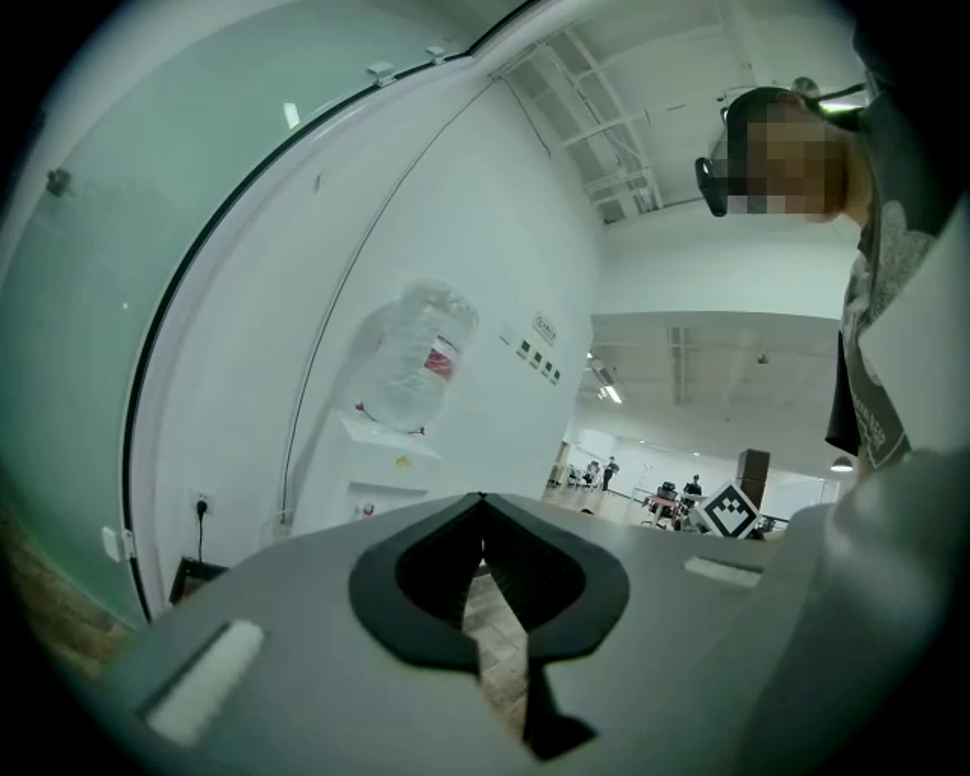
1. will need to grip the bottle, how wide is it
Approximately 22.1 cm
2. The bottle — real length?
Approximately 42.1 cm
